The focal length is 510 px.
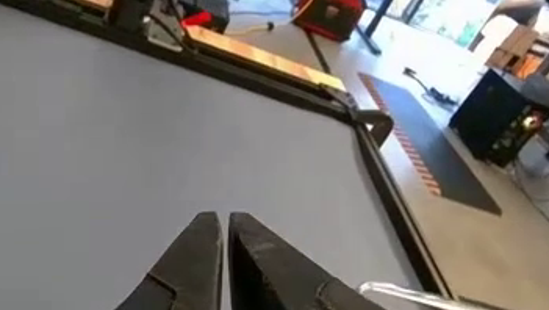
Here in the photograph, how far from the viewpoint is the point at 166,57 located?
0.706m

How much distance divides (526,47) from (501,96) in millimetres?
1779

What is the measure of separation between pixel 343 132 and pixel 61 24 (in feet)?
1.408

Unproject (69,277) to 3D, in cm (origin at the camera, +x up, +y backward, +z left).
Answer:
(-8.8, -34.7, 14.6)

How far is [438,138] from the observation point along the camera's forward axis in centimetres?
357.6

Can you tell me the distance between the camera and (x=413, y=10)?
5134 millimetres

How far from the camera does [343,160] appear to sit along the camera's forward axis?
0.705 meters

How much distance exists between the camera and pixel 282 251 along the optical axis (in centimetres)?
8.7

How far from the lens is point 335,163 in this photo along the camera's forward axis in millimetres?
688

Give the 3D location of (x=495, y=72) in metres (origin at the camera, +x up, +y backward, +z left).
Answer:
(0.540, -3.638, -1.421)

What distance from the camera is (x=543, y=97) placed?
141.08 inches

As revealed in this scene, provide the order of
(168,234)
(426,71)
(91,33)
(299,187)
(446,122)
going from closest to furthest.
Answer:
(168,234), (299,187), (91,33), (446,122), (426,71)

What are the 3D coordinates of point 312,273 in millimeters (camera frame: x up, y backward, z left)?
(-18, -79, -5)

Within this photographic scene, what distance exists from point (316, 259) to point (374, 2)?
457.4 centimetres

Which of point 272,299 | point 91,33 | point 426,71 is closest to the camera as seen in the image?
point 272,299

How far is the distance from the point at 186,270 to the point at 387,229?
55.3cm

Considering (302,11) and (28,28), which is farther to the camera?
(302,11)

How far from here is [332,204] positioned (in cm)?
59.8

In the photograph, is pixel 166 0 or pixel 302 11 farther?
pixel 302 11

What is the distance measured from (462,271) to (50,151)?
7.165ft

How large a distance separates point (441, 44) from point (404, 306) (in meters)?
5.106

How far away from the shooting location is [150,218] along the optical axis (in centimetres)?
43.8

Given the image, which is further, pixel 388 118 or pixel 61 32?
pixel 388 118
